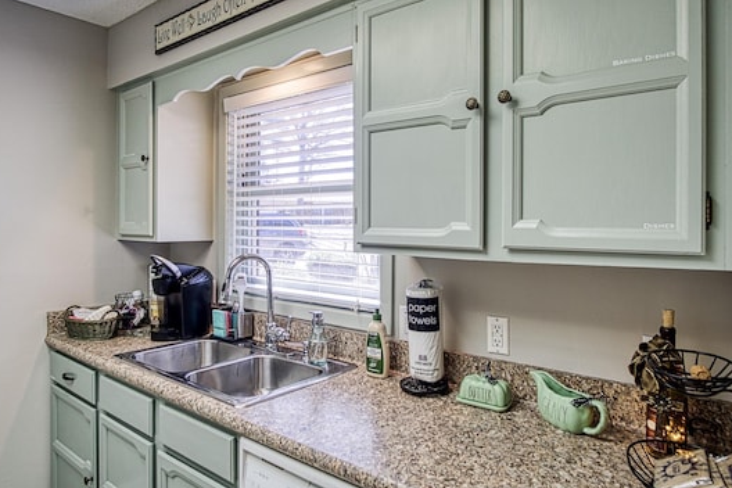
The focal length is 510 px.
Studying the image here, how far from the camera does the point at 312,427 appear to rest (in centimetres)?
133

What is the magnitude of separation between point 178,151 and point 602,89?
202cm

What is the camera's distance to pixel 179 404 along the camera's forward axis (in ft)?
5.18

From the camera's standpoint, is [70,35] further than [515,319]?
Yes

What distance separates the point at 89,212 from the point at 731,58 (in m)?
2.70

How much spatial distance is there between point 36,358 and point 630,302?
101 inches

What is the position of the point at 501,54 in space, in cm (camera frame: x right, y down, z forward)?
(34, -48, 127)

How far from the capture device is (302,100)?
2.25 m

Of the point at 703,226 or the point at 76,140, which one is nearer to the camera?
the point at 703,226

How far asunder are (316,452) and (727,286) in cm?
105

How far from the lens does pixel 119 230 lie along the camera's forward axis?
2669 mm

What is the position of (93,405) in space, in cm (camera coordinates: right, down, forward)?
(-113, 67, 210)

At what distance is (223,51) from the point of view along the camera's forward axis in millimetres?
2049

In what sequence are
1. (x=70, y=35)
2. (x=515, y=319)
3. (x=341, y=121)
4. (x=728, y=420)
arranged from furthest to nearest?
1. (x=70, y=35)
2. (x=341, y=121)
3. (x=515, y=319)
4. (x=728, y=420)

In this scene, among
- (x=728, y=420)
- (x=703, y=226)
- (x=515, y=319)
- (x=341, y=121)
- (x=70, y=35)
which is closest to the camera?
(x=703, y=226)

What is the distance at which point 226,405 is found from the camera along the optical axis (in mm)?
1476

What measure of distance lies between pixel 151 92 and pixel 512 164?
191 centimetres

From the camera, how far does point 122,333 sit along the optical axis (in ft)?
8.13

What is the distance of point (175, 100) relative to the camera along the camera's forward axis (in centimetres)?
236

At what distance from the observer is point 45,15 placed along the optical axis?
2.42 metres

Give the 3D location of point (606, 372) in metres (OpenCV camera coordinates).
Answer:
(0.65, 0.35, 1.40)

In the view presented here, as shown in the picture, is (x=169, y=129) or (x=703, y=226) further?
(x=169, y=129)

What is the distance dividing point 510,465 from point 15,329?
2.32 meters
